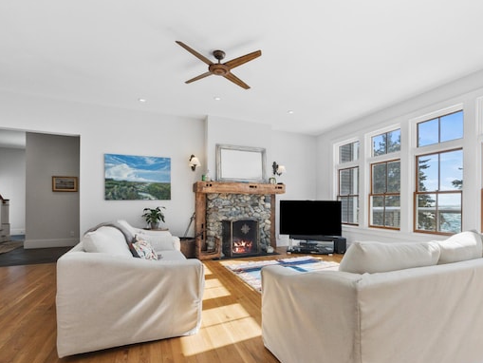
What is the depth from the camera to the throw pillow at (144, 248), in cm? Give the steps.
Opposite edges: (130, 245), (159, 257)
Real span across the view ≈ 32.8 cm
Apparent span = √((159 - 130)² + (257 - 245)²) = 31 px
Focal length ≈ 270 px
Depth = focal length × real span / apparent span = 270 × 32.8 / 31 = 285.7 cm
